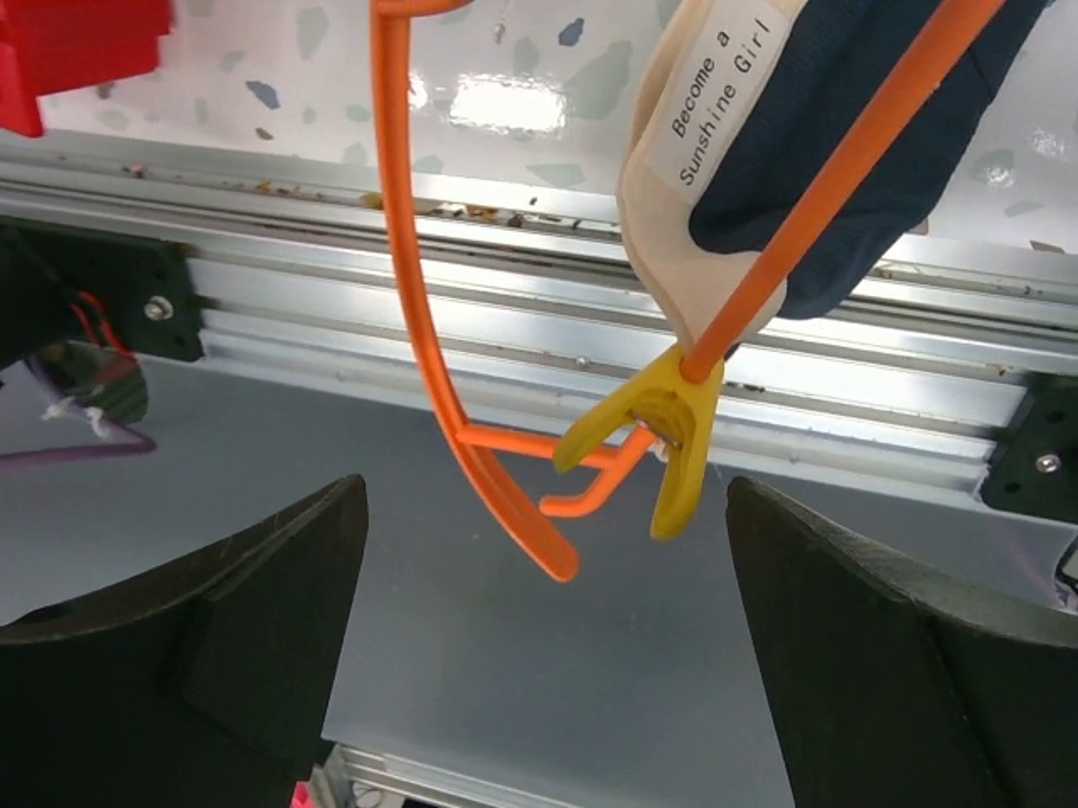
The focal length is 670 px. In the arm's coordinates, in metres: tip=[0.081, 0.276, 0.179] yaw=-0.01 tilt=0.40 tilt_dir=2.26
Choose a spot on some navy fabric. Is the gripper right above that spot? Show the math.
Navy fabric: pixel (844, 46)
Where the gripper would land: (580, 415)
Error right in the picture: about 0.058 m
Error up in the picture: about 0.082 m
Picture right, in the arm's axes = (cos(yaw), sin(yaw)) = (cos(-0.01), sin(-0.01)) = (1.000, -0.010)
Picture up, in the arm's axes = (-sin(yaw), cos(yaw)) = (0.010, 1.000)
Move = error right * picture right + error up * picture up = 0.058 * (1.000, -0.010) + 0.082 * (0.010, 1.000) = (0.059, 0.081) m
New position = tip + move = (0.081, 0.276) + (0.059, 0.081) = (0.140, 0.357) m
Distance to move = sqrt(0.059^2 + 0.081^2) = 0.100 m
Lined up (within 0.02 m)? 0.100 >= 0.02, so no
